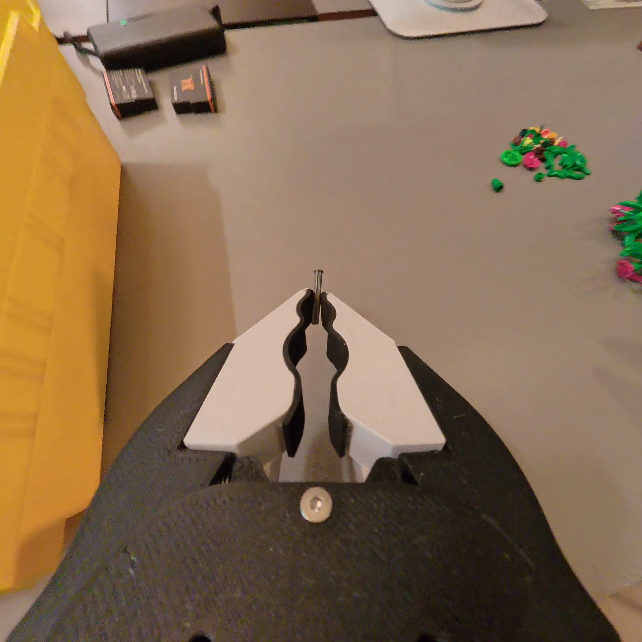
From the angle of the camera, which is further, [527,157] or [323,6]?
[323,6]

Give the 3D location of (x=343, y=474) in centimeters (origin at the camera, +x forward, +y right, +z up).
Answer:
(15.9, 1.3, -9.1)

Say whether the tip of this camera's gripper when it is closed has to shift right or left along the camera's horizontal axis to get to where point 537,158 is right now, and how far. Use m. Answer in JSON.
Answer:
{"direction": "right", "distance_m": 0.209}

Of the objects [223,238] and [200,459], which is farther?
[223,238]

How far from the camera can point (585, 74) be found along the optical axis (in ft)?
1.051

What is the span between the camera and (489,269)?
21.6 centimetres

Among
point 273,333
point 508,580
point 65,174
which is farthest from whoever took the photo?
point 65,174

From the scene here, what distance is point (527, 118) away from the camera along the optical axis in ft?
0.939

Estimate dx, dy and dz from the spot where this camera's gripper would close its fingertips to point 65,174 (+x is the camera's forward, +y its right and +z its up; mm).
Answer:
(4, -149, 71)

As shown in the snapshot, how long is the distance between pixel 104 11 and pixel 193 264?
393 mm

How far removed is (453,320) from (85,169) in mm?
273

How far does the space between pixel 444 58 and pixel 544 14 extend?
0.182 m

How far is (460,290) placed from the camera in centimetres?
20.7

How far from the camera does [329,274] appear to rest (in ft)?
0.682

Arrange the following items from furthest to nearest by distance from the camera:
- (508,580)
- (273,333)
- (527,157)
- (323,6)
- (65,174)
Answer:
1. (323,6)
2. (527,157)
3. (65,174)
4. (273,333)
5. (508,580)

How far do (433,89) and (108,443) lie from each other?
436 mm

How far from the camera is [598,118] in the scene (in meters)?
0.290

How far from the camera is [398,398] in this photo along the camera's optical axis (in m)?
0.076

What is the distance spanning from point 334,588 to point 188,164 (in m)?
0.298

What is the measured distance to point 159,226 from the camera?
0.217 metres

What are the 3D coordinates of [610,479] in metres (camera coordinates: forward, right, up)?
(0.163, 0.176, -0.096)

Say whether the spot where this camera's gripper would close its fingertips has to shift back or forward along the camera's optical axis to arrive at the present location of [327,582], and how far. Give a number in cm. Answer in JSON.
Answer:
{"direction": "back", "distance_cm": 11.1}

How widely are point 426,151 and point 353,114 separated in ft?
0.279

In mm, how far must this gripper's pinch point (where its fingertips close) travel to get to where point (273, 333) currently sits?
57

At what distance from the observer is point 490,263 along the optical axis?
0.715 feet

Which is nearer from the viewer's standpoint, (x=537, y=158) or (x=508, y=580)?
(x=508, y=580)

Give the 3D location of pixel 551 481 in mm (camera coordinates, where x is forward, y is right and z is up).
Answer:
(162, 139, -96)
